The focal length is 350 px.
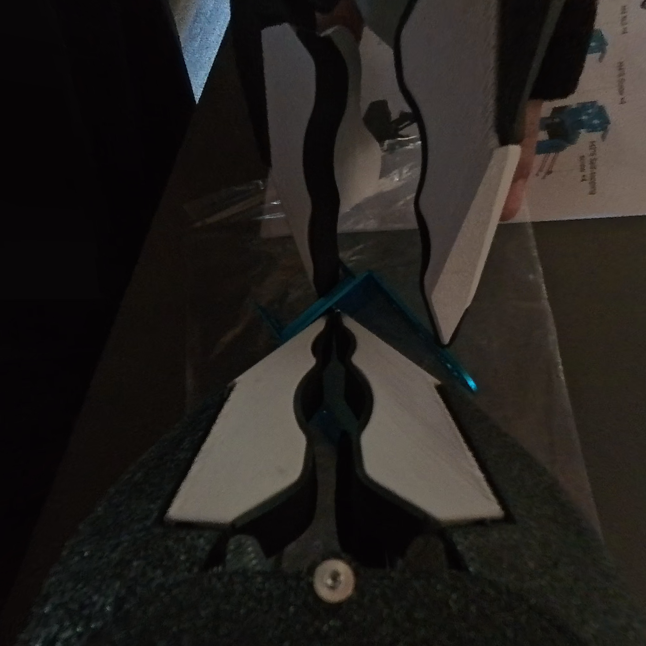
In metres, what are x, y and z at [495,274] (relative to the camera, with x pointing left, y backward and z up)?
(-0.077, -0.156, 0.021)

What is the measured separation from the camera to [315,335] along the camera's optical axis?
11.8 centimetres

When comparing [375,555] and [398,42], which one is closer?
[398,42]

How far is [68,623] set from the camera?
0.05m

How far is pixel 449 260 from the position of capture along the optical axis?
110 mm

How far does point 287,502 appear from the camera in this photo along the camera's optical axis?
66 millimetres

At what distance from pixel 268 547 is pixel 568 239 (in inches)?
6.41

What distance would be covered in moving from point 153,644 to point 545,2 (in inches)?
5.21

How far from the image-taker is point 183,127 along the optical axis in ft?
0.82

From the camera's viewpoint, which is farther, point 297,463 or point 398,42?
point 398,42

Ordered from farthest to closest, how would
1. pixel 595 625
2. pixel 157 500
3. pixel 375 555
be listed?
pixel 375 555 → pixel 157 500 → pixel 595 625

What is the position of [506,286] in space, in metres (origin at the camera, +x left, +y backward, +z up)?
(-0.080, -0.153, 0.015)

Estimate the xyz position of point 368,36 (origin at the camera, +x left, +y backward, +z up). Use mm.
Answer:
(-26, -212, 158)

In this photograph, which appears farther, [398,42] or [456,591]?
[398,42]

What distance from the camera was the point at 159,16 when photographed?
9.10 inches

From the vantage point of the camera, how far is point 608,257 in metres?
0.14

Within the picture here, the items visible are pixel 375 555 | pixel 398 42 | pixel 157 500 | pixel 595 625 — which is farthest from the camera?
pixel 375 555

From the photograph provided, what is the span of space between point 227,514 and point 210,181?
0.21m

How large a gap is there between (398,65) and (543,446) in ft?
0.45

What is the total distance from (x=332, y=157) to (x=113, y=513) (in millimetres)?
132

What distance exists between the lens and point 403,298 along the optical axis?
0.546 ft

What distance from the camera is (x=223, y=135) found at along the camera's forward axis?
0.754ft

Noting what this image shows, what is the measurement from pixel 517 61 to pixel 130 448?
22.3cm
